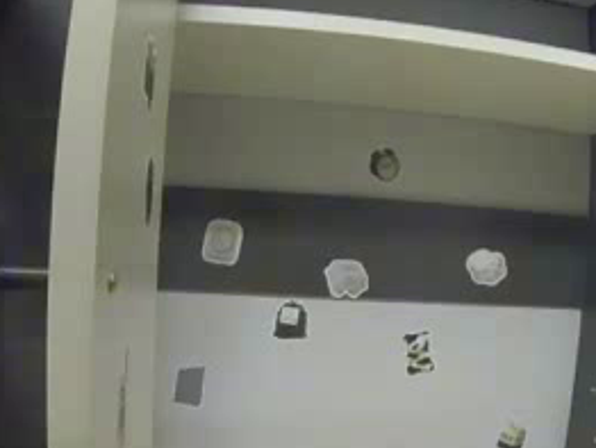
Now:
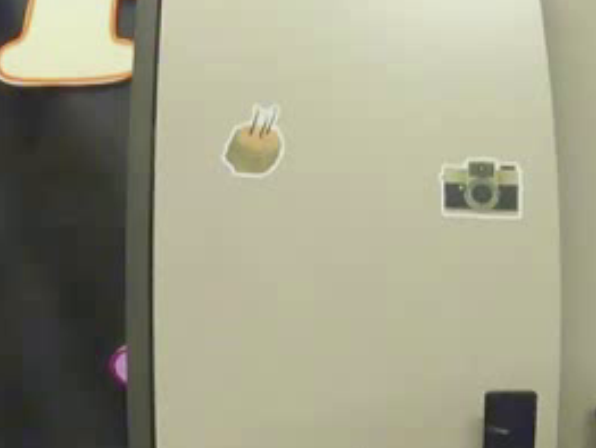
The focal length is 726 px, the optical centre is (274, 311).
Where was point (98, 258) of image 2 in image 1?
[46, 155]
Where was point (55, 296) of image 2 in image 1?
out of view
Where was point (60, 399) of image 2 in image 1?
out of view
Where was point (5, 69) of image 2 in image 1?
out of view
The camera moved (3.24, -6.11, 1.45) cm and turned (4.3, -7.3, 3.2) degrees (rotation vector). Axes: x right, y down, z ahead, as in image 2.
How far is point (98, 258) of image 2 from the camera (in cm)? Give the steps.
Match in image 1: (46, 155)
Lens distortion: too large to triangulate
Estimated depth ≈ 80.5 cm
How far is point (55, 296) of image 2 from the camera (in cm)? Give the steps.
Match in image 1: out of view, so can't triangulate
Estimated depth ≈ 80.4 cm
